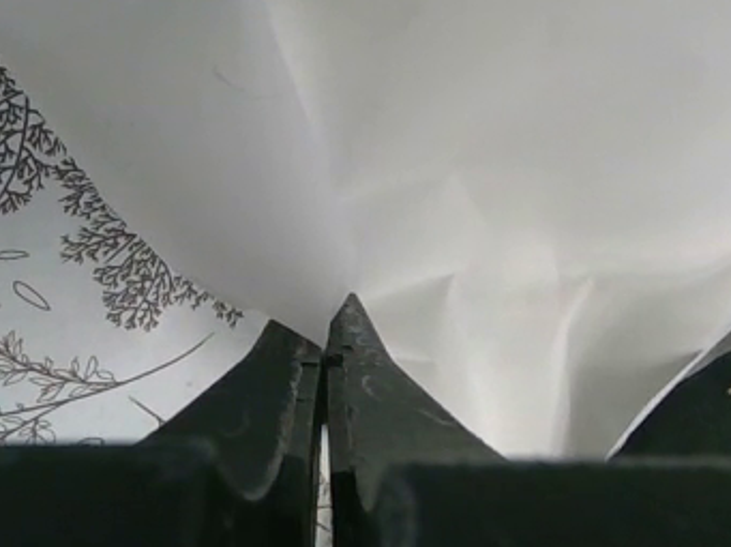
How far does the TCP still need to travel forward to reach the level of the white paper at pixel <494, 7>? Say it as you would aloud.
seventy-nine millimetres

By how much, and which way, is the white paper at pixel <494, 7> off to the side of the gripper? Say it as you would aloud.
right thirty-nine millimetres

